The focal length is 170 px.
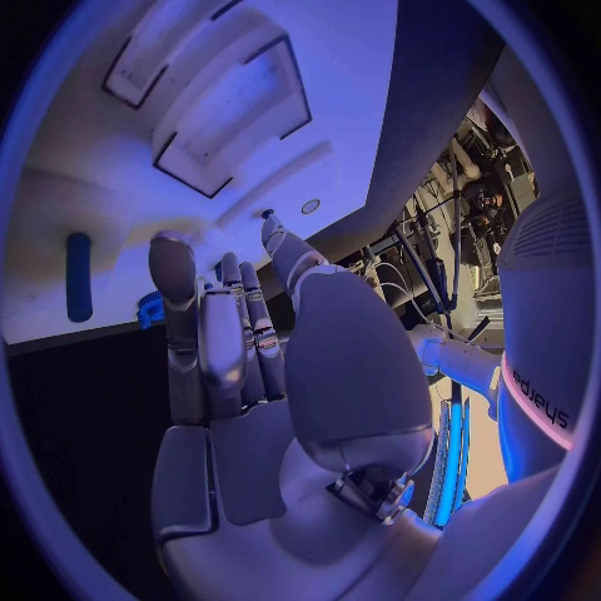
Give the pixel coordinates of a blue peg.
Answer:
(78, 274)

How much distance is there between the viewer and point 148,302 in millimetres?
169

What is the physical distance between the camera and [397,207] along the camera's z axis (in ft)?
1.114

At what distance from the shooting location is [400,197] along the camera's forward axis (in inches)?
11.19

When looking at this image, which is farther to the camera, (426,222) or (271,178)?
(426,222)

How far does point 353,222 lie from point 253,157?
28.7 centimetres

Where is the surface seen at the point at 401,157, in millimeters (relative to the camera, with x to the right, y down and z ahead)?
(132, -144, 158)

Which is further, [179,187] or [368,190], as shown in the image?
[368,190]

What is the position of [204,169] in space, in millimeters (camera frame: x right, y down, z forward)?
(-48, -55, 71)

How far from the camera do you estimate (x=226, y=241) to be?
168mm

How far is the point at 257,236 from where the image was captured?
0.187m

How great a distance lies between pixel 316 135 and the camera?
97 mm

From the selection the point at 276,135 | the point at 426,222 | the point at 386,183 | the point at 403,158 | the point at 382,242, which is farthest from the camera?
the point at 382,242

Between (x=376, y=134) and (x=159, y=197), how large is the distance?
0.176 metres

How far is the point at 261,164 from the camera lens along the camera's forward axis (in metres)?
0.104

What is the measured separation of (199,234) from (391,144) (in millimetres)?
207

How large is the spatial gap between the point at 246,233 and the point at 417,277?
1567 mm

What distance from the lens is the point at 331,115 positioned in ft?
0.279
